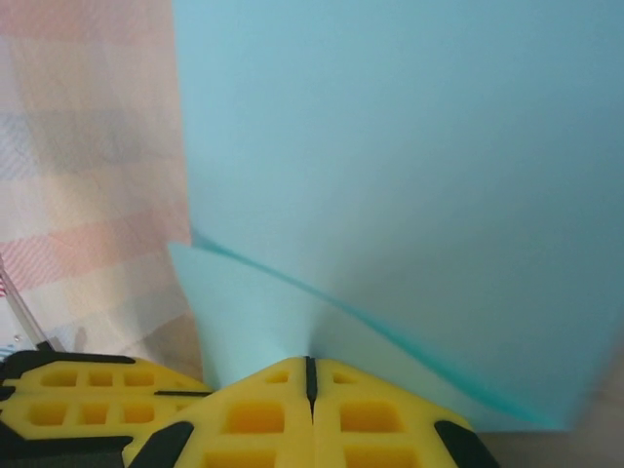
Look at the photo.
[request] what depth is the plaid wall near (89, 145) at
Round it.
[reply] 6 in
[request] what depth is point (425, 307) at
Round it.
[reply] 3 in
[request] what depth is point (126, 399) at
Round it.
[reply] 5 in
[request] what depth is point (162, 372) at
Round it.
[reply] 6 in
